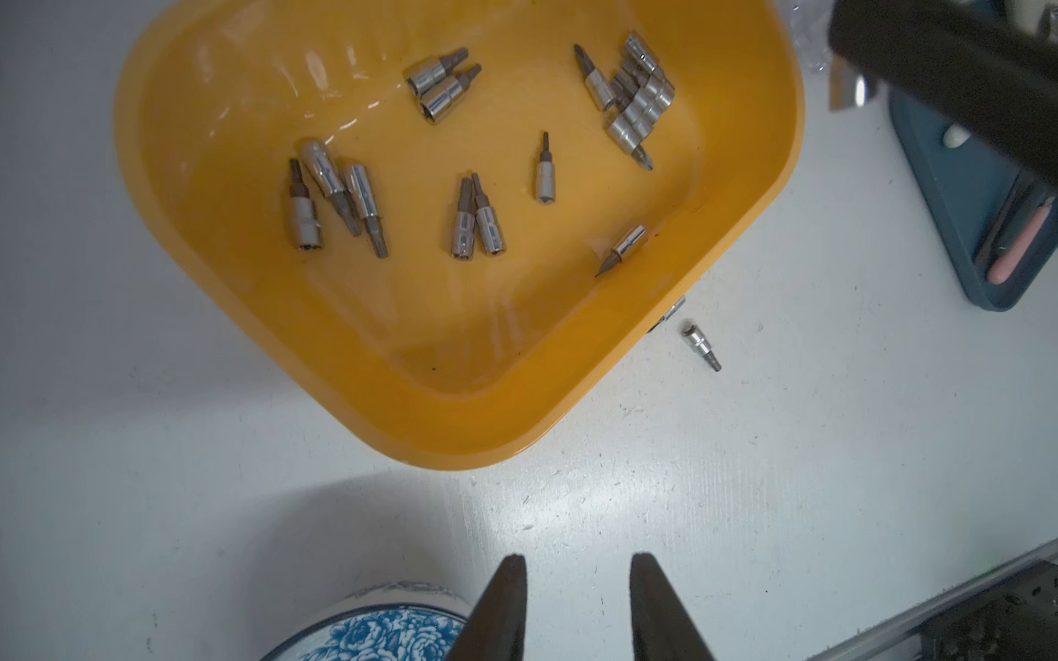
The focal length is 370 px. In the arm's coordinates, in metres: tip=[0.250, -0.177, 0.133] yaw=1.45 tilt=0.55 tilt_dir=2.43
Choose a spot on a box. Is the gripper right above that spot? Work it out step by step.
Box: at (436, 453)
Going straight down, the gripper lands at: (478, 437)
Error right in the picture: about -0.025 m
Error up in the picture: about 0.013 m, ignoring height (the point only appears below the landing spot because of the viewpoint)
Picture right, in the arm's axes = (cos(yaw), sin(yaw)) = (cos(1.45), sin(1.45)) = (0.121, 0.993)
Picture up, in the arm's axes = (-sin(yaw), cos(yaw)) = (-0.993, 0.121)
Move = error right * picture right + error up * picture up = -0.025 * (0.121, 0.993) + 0.013 * (-0.993, 0.121) = (-0.016, -0.023) m
Goal = tip + move = (0.250, -0.177) + (-0.016, -0.023) = (0.234, -0.200) m
Distance to move = sqrt((-0.016)^2 + (-0.023)^2) = 0.028 m
Lined up (within 0.02 m)? 0.028 >= 0.02, so no
